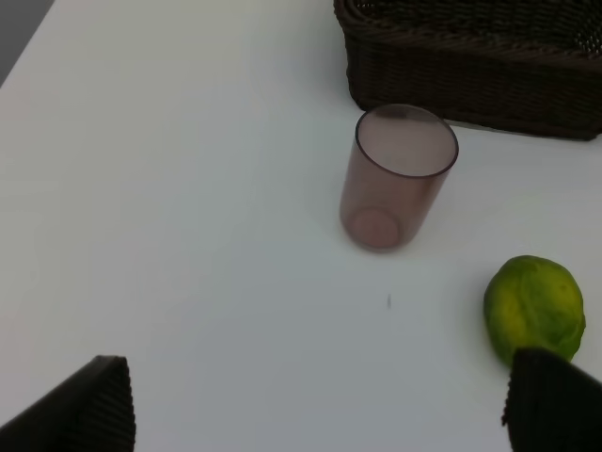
Input: Going by the image alone, is the mauve cup on the right or the left of the green fruit near (x=533, y=300)?
Output: Left
Input: To line the gripper up with the dark brown basket near (x=511, y=65) along the image's horizontal axis, should it move left or right?
Output: Right
Input: In the image, going from the green fruit near (x=533, y=300) to the dark brown basket near (x=511, y=65), is the direction up or down?
Output: Up
Input: With respect to the picture, does the green fruit near (x=533, y=300) head down or up to reach the mauve cup?
Output: Up
